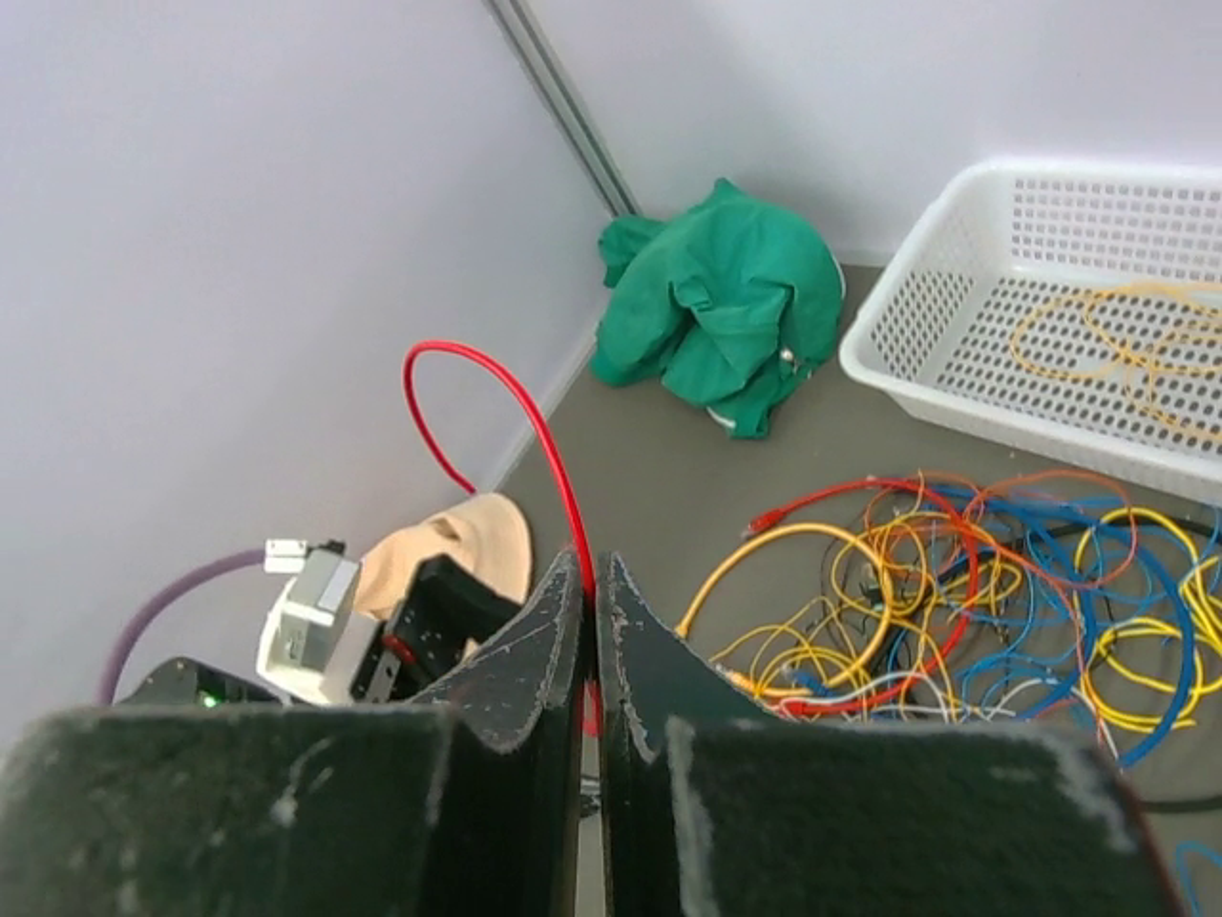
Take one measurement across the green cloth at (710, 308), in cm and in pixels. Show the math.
Physical size: about 20.8 cm
Opposite edges: (675, 393), (755, 201)
Size in the image = sqrt((755 - 675)^2 + (393 - 201)^2) = 208 px
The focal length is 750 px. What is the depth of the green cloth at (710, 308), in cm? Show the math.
Distance from the camera = focal length * physical size / size in the image = 750 * 20.8 / 208 = 75.0 cm
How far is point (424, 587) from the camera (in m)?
0.401
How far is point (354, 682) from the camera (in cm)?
34.8
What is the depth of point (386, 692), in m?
0.360
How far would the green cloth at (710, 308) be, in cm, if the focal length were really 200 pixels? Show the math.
Distance from the camera = focal length * physical size / size in the image = 200 * 20.8 / 208 = 20.0 cm
